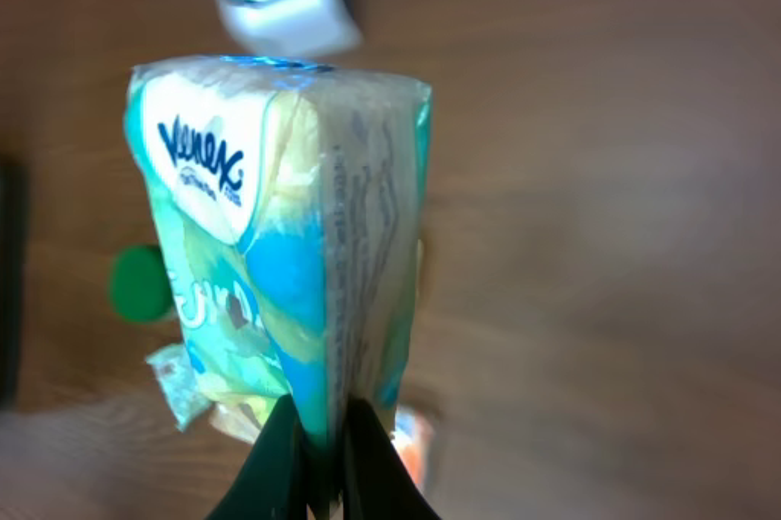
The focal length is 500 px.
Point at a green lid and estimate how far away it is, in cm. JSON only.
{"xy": [139, 281], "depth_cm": 41.0}
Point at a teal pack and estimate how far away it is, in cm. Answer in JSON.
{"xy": [278, 144], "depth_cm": 6.3}
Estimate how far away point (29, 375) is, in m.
0.619
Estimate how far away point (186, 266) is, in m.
0.092
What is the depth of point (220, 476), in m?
0.473
